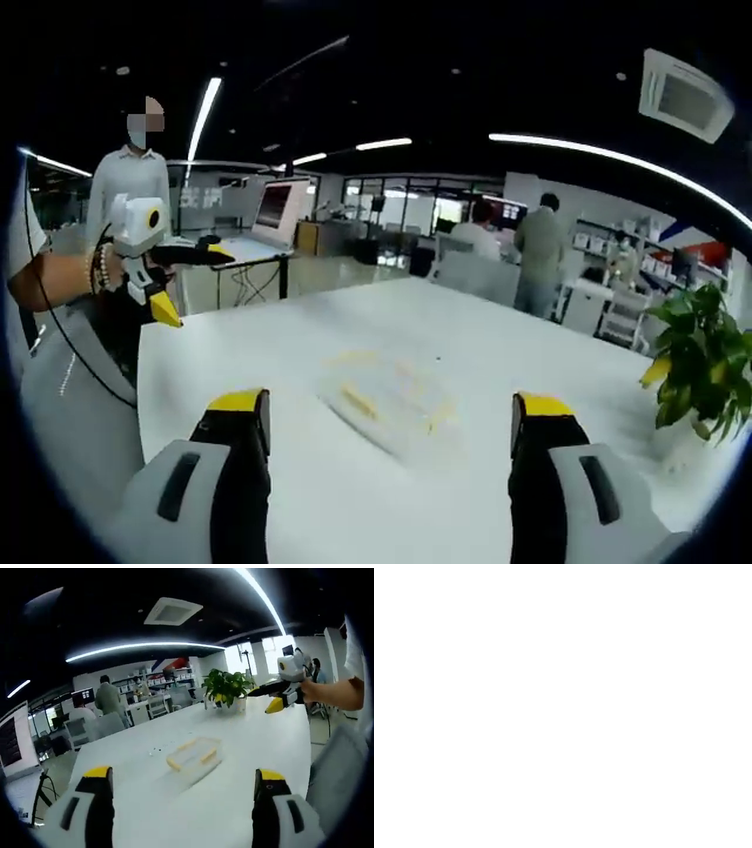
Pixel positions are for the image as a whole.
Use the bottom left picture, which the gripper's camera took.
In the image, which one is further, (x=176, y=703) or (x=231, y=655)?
(x=231, y=655)

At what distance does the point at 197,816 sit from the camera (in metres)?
0.205

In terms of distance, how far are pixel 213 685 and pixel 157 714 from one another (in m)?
2.757

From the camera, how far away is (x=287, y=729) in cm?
43.1

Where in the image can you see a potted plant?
[227,689]

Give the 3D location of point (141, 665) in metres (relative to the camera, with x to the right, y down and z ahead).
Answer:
(-2.313, -2.498, 5.930)

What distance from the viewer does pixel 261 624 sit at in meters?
3.054

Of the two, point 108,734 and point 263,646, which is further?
point 263,646

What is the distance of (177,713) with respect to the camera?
1.241 metres

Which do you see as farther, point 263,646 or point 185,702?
point 263,646

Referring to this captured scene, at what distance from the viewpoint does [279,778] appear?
6.4cm

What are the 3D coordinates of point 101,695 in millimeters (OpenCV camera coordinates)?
(-1653, -330, 2029)

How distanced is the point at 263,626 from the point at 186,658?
14.578 feet

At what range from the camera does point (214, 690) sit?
80.4 centimetres

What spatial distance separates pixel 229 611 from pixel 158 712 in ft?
12.135

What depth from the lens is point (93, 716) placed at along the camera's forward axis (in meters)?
1.690

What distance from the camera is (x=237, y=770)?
12.73 inches

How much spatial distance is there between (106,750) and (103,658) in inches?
207.82

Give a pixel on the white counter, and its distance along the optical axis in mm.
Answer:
(257, 737), 469 mm

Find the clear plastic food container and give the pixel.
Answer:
[194,756]
